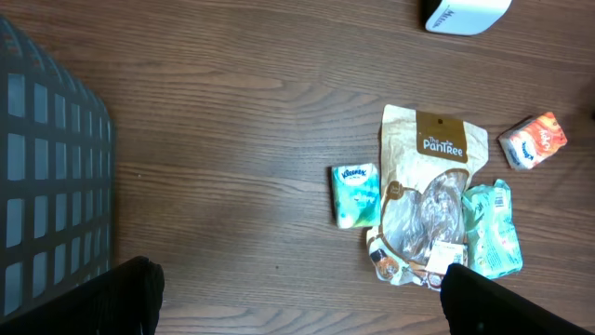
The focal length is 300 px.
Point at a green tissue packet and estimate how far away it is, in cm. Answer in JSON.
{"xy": [354, 194], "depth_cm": 36.0}
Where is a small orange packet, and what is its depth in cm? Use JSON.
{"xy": [533, 140], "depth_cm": 40.2}
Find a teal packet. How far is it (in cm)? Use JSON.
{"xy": [491, 231], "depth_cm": 39.3}
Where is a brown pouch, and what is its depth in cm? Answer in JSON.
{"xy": [435, 177], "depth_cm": 37.6}
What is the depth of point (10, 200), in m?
0.16
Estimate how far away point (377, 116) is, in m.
0.40
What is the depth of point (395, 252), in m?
0.37
